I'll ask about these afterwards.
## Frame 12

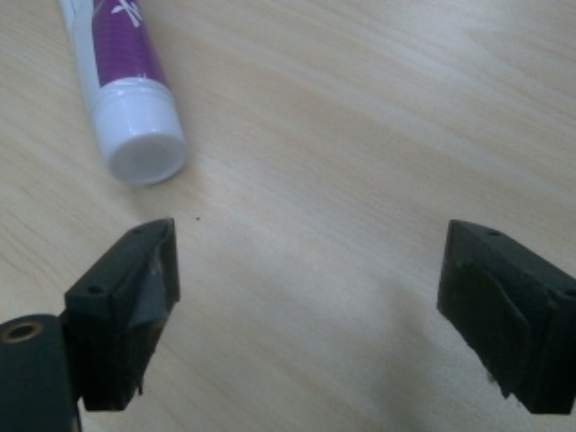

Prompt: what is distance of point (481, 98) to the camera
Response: 6.1 inches

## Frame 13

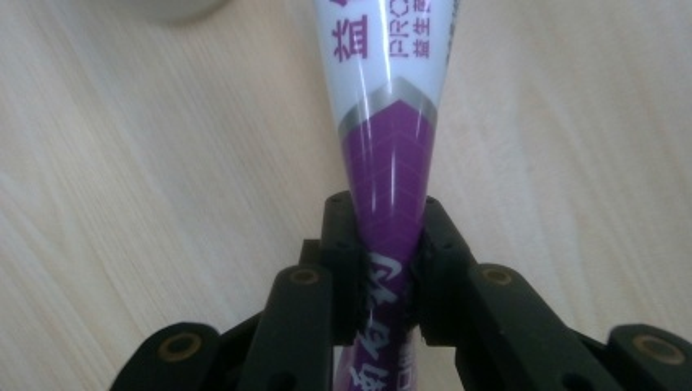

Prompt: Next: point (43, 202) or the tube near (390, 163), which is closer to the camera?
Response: the tube near (390, 163)

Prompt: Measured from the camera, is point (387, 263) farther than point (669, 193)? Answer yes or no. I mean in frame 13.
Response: no

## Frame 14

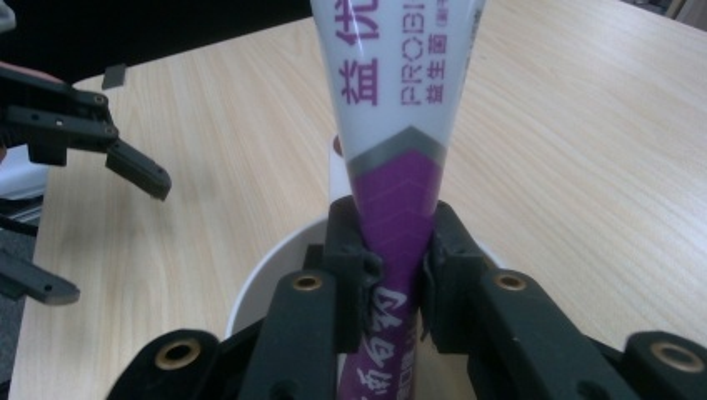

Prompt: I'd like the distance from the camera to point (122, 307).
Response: 8.2 inches

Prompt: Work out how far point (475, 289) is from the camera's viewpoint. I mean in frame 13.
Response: 2.6 inches

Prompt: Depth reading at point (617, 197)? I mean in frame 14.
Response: 9.0 inches

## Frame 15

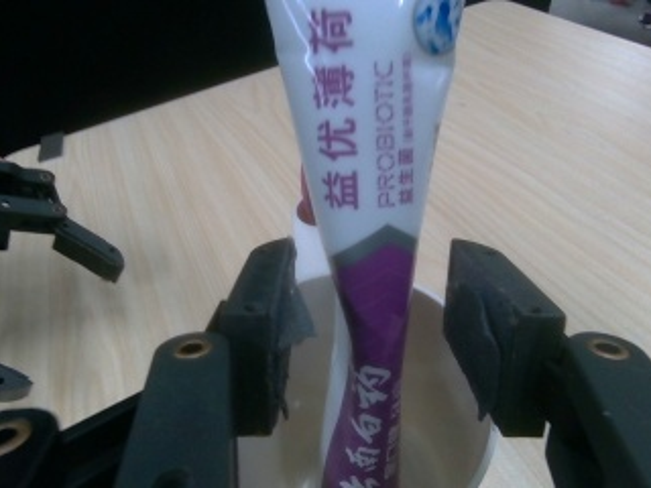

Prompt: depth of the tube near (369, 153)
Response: 2.9 inches

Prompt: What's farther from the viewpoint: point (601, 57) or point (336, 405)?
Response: point (601, 57)

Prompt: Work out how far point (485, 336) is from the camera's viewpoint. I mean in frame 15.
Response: 3.1 inches

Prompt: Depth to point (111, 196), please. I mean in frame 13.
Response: 5.5 inches

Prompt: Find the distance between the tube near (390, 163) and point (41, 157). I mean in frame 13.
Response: 5.7 inches

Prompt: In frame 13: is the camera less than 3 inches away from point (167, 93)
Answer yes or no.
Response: no

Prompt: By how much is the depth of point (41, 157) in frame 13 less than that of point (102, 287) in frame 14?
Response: 3.1 inches

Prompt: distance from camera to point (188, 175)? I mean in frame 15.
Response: 14.0 inches

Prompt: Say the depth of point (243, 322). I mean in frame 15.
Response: 2.8 inches

